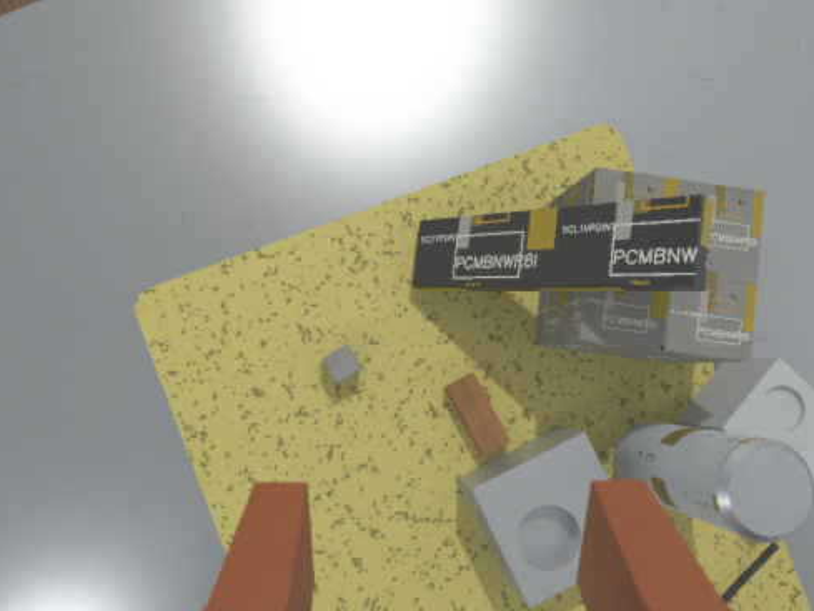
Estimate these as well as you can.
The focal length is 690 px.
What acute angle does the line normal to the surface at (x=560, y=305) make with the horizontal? 0 deg.
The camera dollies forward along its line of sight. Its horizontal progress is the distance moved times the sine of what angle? 9 deg.
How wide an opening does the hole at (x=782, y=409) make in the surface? 2.9 centimeters.
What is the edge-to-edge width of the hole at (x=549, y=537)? 4.0 centimeters.
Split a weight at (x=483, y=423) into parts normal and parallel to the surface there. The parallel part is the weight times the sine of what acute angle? 0 deg.
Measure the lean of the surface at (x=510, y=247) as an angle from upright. 42 deg.
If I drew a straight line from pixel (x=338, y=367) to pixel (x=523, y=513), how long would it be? 14.8 centimeters.
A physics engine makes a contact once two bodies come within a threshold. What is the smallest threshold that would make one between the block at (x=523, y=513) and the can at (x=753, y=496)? 2.0 centimeters.
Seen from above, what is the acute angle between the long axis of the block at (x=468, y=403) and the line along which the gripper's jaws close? 62 deg.
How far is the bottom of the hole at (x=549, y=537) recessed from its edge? 1.5 centimeters.
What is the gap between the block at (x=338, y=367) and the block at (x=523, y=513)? 10.0 centimeters.
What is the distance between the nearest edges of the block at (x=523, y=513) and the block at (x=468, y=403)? 0.7 centimeters.
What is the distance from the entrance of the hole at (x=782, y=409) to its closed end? 0.4 centimeters.
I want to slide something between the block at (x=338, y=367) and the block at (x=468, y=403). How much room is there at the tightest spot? 5.9 centimeters.
